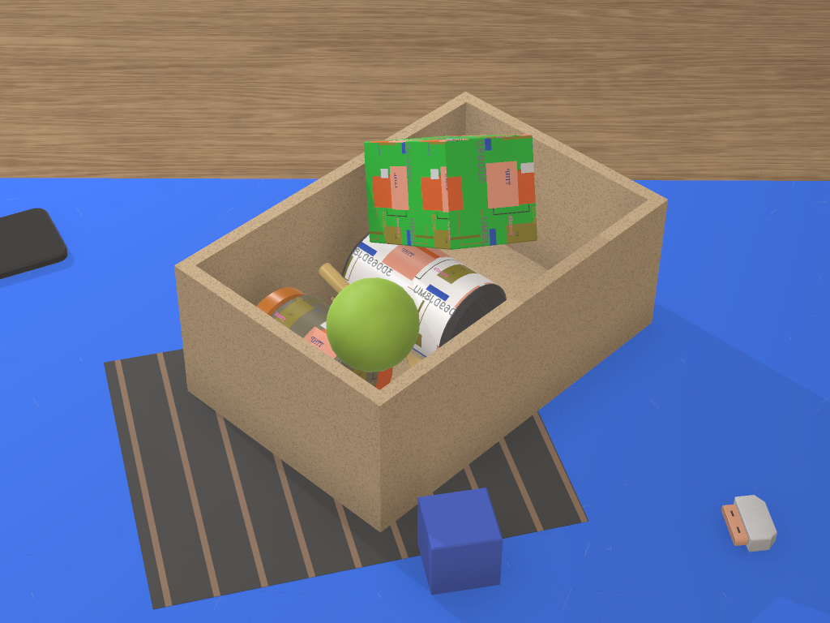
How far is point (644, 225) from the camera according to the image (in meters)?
1.251

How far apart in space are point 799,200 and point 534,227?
0.342m

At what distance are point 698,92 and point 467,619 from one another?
1.681m

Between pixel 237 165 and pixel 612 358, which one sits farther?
pixel 237 165

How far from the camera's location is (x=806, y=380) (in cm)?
129.2

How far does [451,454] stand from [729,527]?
0.640 feet

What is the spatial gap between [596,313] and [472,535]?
0.748 ft

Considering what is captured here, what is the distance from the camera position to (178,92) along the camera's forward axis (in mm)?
2648

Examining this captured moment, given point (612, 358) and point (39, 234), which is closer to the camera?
point (612, 358)

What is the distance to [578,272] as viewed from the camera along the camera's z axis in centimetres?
120.9

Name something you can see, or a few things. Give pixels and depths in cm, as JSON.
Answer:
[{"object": "plug", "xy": [750, 523], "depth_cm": 116.6}]

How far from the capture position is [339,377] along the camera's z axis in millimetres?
1114

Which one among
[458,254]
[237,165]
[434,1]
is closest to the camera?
[458,254]

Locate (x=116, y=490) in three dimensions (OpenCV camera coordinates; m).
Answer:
(-0.208, 0.124, 1.201)

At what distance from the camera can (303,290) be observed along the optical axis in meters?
1.308

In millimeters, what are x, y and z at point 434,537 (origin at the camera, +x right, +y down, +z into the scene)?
(12, 145, 1109)

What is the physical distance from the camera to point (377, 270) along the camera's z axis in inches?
50.29

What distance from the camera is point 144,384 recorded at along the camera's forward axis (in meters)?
1.281
